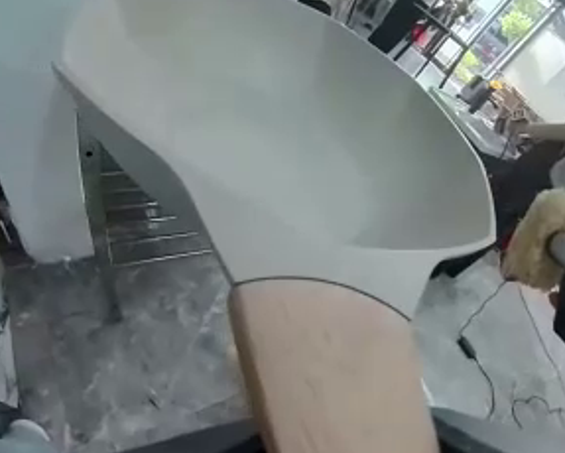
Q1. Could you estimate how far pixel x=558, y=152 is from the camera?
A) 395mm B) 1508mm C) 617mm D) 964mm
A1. D

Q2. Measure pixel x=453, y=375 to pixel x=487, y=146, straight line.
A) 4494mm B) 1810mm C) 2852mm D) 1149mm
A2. D

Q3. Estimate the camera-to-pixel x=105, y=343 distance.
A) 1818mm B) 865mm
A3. B

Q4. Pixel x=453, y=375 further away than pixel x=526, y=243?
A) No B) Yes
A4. B

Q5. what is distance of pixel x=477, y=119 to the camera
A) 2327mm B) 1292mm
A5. B

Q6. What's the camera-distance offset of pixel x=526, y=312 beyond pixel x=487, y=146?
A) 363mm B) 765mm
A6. B

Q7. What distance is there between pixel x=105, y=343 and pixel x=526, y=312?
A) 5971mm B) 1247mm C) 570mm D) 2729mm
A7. D

